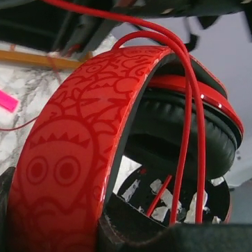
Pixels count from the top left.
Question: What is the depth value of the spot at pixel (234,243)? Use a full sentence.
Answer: The depth of the spot at pixel (234,243) is 36mm.

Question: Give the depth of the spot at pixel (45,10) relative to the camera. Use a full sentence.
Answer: From the look of it, the spot at pixel (45,10) is 181mm from the camera.

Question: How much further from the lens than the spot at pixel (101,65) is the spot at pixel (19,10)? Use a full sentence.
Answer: The extra depth of the spot at pixel (19,10) over the spot at pixel (101,65) is 56mm.

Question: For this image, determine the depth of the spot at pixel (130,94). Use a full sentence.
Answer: The distance from the camera to the spot at pixel (130,94) is 106mm.

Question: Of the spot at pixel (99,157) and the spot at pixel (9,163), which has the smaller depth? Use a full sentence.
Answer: Checking the spot at pixel (99,157) against the spot at pixel (9,163), the one with less depth is the spot at pixel (99,157).

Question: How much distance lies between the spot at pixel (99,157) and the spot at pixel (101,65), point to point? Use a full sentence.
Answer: The estimated distance from the spot at pixel (101,65) to the spot at pixel (99,157) is 44mm.

